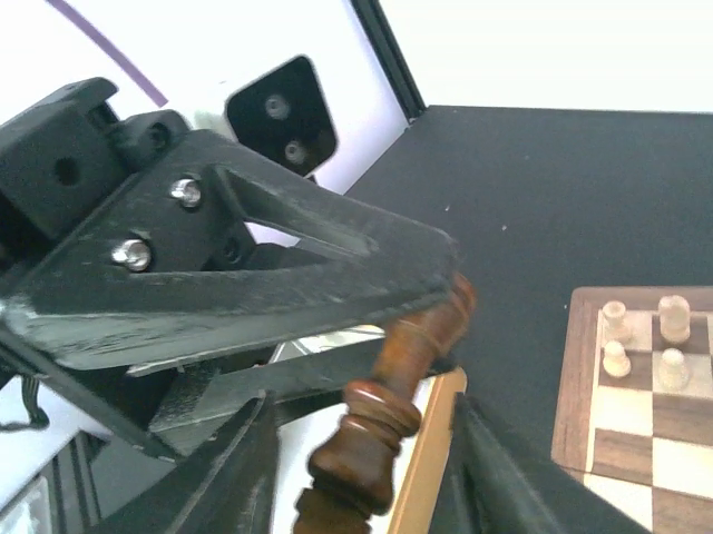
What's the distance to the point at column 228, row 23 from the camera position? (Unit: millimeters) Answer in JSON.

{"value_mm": 567}

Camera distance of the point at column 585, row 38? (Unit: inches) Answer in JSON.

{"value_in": 19.4}

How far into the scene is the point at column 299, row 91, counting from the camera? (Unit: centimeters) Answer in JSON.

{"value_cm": 15.3}

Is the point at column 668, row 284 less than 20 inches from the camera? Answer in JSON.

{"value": true}

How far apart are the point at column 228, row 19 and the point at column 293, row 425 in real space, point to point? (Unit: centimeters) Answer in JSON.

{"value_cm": 51.1}

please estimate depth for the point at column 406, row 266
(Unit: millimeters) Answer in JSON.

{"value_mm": 79}

